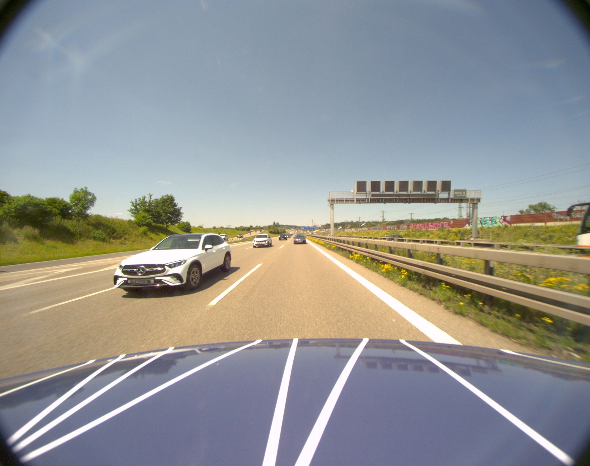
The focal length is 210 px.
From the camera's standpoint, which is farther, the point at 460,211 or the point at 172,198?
the point at 460,211

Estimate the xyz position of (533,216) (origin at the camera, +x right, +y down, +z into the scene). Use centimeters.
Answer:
(3720, -292, 3248)

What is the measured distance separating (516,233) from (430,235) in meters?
19.9

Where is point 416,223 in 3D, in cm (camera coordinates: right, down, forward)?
(3822, -389, 6583)

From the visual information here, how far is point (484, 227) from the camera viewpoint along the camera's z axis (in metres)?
39.5

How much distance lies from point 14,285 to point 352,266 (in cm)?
1351

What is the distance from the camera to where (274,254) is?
16335mm

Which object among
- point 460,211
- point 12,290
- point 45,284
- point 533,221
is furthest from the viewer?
point 460,211

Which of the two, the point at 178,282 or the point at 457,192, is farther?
the point at 457,192

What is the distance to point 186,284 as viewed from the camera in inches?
217

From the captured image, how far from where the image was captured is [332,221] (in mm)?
28972

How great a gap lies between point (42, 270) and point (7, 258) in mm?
8893

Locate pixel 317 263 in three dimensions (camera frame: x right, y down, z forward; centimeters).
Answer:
(115, 150, 1119)

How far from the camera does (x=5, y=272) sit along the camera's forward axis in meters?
11.5

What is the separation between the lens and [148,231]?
37.3 meters

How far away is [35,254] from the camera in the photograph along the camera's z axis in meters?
18.5

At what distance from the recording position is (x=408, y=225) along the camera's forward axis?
232 ft

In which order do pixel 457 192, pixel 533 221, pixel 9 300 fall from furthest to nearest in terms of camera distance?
1. pixel 533 221
2. pixel 457 192
3. pixel 9 300

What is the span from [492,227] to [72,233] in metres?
63.7

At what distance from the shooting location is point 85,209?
2809cm

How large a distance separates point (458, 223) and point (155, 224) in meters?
69.1

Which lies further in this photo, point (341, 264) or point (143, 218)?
point (143, 218)

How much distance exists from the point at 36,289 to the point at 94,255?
17.6 m
